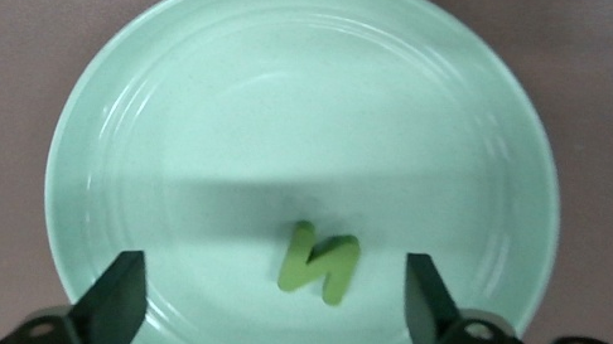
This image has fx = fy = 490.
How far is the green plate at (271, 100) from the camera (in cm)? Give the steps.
Physical size ≈ 19.4 cm
Opposite edges: (46, 182), (555, 182)
Size in pixels = 555 − 46 = 509 px
Depth = focal length × physical size ÷ size in pixels = 490 × 19.4 ÷ 509 = 18.7 cm
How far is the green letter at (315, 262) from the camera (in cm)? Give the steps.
Physical size ≈ 3.0 cm
Opposite edges: (286, 253), (352, 274)
Size in pixels = √((352 − 286)² + (274 − 253)²) = 69 px
Depth = focal length × physical size ÷ size in pixels = 490 × 3.0 ÷ 69 = 21.3 cm
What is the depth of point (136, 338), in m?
0.214
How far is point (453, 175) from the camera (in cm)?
20.3
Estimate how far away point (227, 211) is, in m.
0.214
